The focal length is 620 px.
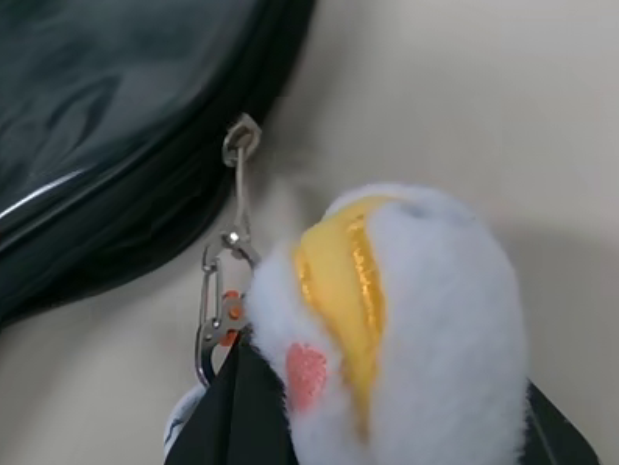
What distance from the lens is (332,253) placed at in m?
0.070

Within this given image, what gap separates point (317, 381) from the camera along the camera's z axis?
0.212ft

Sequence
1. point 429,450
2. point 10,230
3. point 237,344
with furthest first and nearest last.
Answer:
point 10,230
point 237,344
point 429,450

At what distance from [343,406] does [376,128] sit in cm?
7.9

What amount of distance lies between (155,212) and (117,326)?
0.027 metres

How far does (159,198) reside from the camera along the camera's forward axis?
0.119 m

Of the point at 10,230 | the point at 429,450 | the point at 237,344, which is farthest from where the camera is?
the point at 10,230

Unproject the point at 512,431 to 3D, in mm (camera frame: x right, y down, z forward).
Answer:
(20, 20, 62)

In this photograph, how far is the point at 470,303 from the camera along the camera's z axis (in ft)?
0.206

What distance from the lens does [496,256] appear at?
6.9cm

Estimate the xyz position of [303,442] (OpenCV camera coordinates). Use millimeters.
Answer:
(-1, 22, 64)

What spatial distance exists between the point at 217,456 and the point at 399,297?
2.5 cm

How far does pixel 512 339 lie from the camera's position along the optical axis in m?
0.064

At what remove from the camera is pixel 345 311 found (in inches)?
2.61

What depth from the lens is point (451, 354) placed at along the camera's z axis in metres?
0.060

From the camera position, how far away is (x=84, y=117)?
12.4 centimetres

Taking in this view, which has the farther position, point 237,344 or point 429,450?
point 237,344

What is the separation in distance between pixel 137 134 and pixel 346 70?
50 mm

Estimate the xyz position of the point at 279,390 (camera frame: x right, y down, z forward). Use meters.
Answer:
(-0.004, 0.019, 0.072)

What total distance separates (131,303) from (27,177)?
3.3 cm

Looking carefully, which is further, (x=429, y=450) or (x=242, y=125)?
(x=242, y=125)
